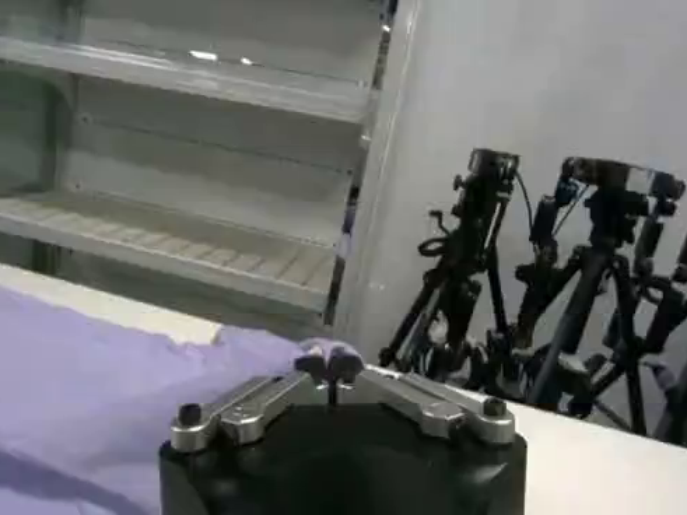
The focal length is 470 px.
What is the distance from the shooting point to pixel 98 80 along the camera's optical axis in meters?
1.27

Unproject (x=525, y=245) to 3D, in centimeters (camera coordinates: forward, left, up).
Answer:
(132.7, -50.7, 3.3)

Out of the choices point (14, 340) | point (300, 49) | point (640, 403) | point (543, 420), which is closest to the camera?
point (14, 340)

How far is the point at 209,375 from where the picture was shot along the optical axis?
1.387 feet

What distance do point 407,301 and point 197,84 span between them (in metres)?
0.83

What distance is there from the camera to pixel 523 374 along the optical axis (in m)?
1.03

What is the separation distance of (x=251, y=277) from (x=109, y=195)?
69.7 cm

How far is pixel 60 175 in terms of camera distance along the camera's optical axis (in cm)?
133.0

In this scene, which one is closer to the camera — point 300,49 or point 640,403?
point 640,403

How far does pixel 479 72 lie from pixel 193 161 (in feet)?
2.71

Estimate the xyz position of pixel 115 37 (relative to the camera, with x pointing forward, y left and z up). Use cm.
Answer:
(125.4, 63.5, 61.2)

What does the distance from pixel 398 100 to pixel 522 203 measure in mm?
455

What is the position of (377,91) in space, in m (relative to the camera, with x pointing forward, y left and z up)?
(0.728, -0.051, 0.257)

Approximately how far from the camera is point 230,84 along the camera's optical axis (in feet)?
2.81

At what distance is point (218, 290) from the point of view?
129.5 centimetres

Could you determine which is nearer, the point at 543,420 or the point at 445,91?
the point at 543,420

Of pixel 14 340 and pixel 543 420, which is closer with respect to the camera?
pixel 14 340

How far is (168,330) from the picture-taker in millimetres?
499

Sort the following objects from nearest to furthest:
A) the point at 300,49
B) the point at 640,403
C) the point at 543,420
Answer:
the point at 543,420 < the point at 640,403 < the point at 300,49

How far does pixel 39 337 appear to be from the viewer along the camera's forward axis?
1.398 ft

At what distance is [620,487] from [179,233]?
39.73 inches

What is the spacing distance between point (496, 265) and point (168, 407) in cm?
79.1

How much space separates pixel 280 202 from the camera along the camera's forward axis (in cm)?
126.5
